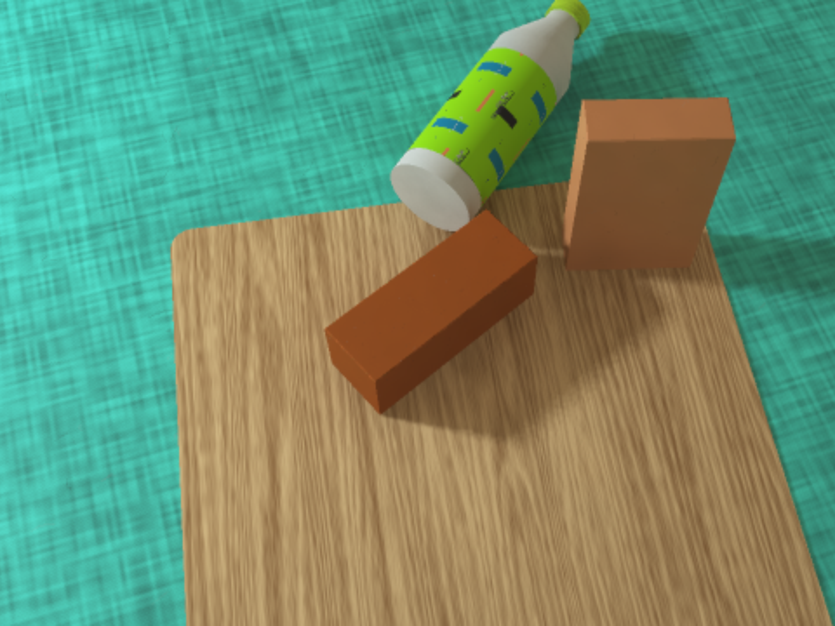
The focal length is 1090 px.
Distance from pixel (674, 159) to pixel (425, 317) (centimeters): 17 cm
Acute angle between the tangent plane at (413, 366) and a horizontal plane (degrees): 89 degrees
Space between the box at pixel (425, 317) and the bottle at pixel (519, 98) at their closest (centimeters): 1 cm
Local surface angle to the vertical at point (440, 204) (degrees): 0 degrees
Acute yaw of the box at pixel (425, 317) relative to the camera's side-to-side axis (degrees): 40 degrees
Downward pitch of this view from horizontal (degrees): 61 degrees
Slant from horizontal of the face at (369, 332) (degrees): 0 degrees
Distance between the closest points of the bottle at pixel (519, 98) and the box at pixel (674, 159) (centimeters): 5 cm
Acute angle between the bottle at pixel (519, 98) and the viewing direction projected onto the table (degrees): 36 degrees
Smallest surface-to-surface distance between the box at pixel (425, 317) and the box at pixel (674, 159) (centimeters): 3 cm
